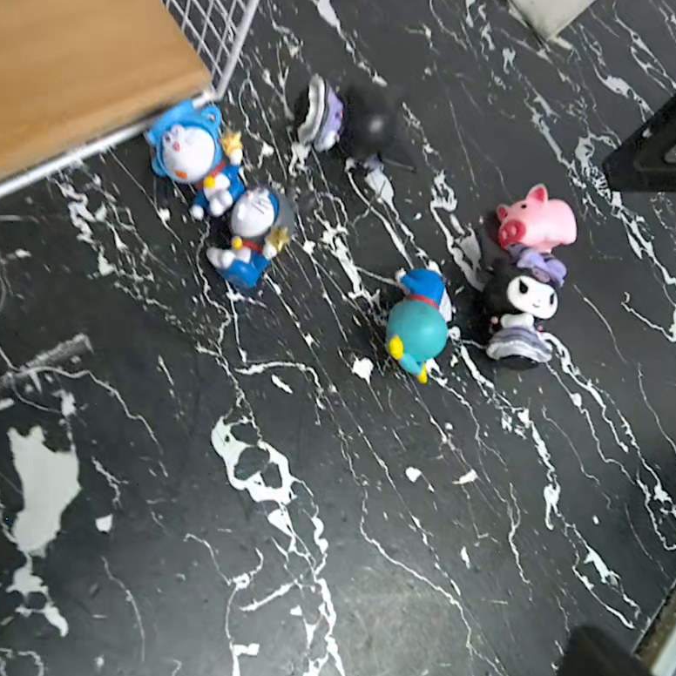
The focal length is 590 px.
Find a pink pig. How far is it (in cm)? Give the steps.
Pixel: (539, 222)
Edge pixels: (498, 239), (570, 206)
Size in the image = √((570 − 498)² + (239 − 206)²) = 79 px
Physical size ≈ 4.3 cm
Distance = focal length × physical size ÷ size in the image = 590 × 4.3 ÷ 79 = 32.1 cm
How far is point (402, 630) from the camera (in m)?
0.25
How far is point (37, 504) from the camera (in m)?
0.21
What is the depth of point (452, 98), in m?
0.36
